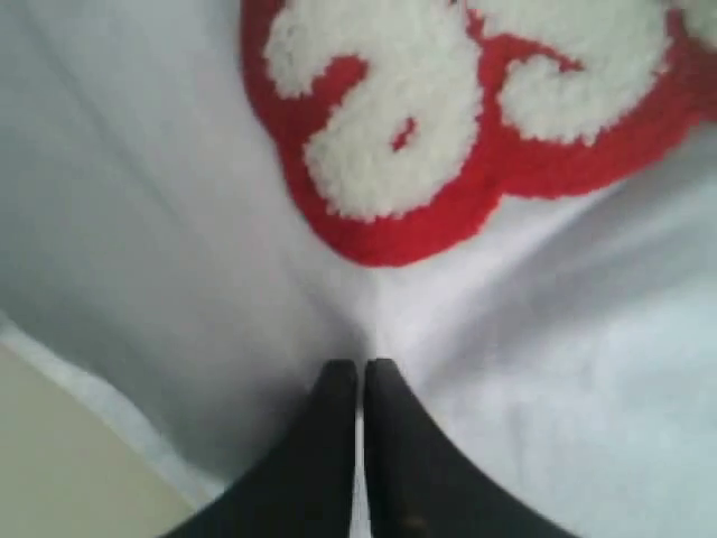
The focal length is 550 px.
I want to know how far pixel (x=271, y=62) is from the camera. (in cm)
10.3
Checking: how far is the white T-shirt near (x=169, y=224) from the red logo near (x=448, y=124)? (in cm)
5.9
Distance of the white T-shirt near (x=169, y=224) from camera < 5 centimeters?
no
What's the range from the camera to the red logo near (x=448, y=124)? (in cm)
10.6
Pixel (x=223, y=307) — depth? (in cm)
11.7
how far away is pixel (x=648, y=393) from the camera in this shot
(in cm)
12.4
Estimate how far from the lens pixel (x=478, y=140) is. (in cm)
10.7
